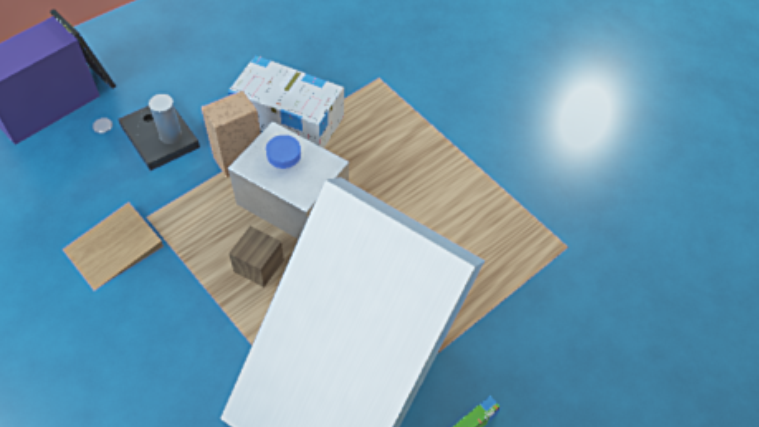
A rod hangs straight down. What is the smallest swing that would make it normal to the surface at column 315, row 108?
1 degree
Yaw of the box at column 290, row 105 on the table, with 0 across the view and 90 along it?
24 degrees
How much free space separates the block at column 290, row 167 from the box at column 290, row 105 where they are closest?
2.4 centimeters
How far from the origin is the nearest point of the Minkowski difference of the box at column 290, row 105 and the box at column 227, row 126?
1.6 centimeters
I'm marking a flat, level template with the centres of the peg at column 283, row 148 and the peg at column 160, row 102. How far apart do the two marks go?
13.2 centimeters
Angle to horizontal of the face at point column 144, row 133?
0 degrees
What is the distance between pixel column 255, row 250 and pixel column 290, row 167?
8.2 centimeters
